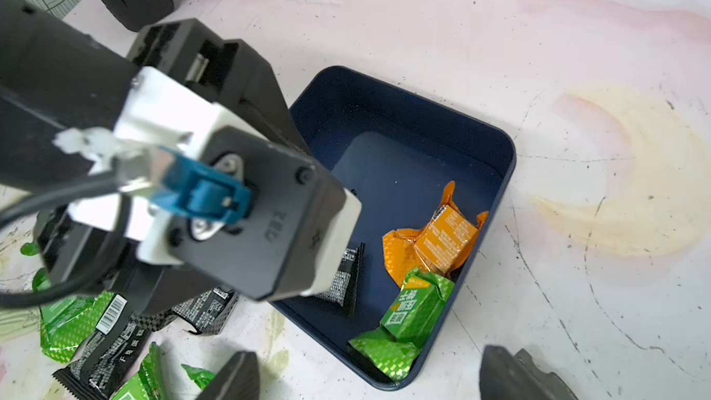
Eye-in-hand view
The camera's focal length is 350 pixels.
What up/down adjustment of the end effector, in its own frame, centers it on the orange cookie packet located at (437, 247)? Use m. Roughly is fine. 0.08 m down.
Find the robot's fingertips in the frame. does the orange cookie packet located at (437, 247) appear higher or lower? Higher.
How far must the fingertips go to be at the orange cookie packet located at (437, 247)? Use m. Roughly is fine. Around 0.18 m.
